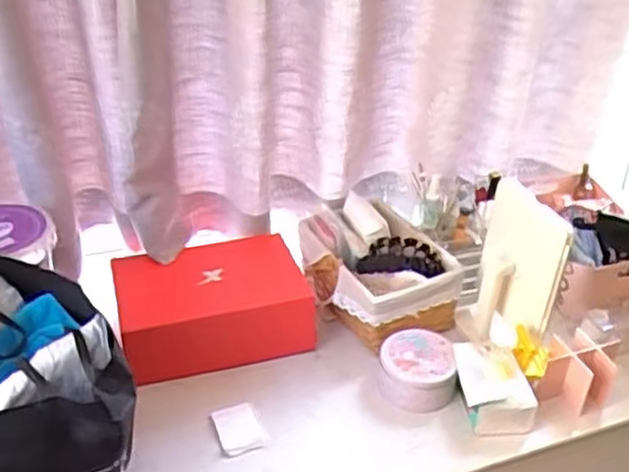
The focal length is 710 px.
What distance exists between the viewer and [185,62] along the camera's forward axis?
1.201 meters

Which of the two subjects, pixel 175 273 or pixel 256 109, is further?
pixel 175 273

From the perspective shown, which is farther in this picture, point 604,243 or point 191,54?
point 604,243

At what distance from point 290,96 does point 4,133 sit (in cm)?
50.3

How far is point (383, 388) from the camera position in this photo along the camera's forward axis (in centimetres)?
118.8

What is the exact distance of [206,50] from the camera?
47.22 inches

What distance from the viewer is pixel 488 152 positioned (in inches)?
58.30

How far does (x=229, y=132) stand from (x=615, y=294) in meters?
0.786

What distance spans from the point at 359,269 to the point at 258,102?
1.167ft

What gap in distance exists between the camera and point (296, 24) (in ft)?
4.212

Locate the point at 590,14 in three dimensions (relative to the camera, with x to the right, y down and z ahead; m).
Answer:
(0.572, -0.458, 1.459)

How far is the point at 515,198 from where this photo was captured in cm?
126.6

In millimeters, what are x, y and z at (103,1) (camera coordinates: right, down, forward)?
(-326, -363, 1114)

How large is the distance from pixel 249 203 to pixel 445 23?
0.484 m

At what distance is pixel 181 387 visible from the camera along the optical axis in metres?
1.196

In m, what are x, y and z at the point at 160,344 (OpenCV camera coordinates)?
(-0.253, 0.178, 1.179)

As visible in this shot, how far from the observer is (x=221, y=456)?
3.573 ft

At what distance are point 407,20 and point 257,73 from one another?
0.329m

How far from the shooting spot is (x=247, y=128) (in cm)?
122.1

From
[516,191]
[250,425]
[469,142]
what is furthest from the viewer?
[469,142]

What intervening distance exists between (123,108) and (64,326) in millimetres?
360

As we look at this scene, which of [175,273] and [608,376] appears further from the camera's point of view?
[175,273]

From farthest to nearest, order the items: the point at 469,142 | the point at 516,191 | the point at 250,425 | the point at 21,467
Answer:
the point at 469,142 > the point at 516,191 > the point at 250,425 > the point at 21,467
